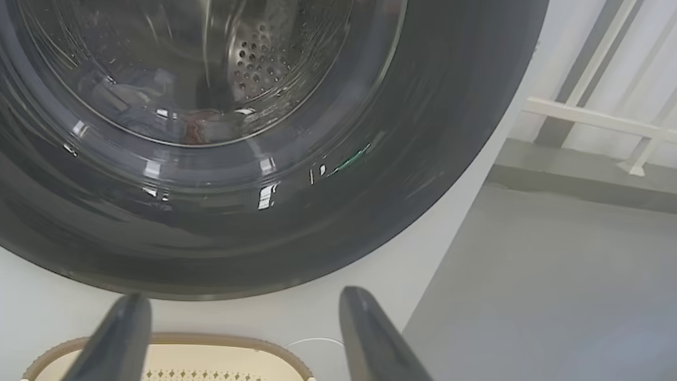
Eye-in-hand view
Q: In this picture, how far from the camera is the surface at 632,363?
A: 893 mm
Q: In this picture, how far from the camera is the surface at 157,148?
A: 390 mm
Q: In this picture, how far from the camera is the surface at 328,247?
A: 412 mm
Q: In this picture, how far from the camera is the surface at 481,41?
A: 361 mm
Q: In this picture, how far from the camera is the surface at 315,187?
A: 404 mm
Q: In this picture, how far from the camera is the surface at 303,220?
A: 402 mm
